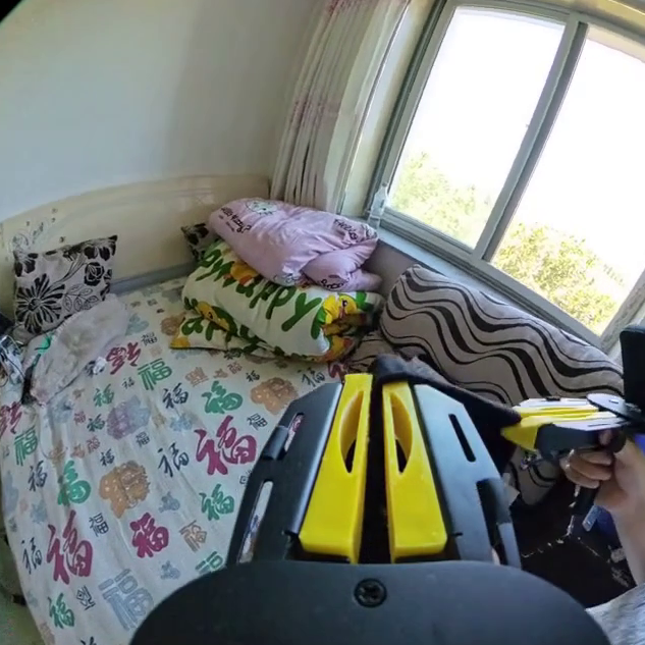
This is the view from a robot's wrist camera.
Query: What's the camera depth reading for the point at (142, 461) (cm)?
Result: About 66.7 centimeters.
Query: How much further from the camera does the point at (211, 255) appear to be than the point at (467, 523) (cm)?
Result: About 120.3 centimeters.
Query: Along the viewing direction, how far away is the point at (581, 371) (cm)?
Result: About 54.4 centimeters.
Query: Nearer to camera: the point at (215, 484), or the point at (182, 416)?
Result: The point at (215, 484).
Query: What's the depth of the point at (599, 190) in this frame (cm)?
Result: About 63.2 centimeters.
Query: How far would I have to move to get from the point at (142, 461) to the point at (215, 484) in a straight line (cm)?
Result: About 23.3 centimeters.
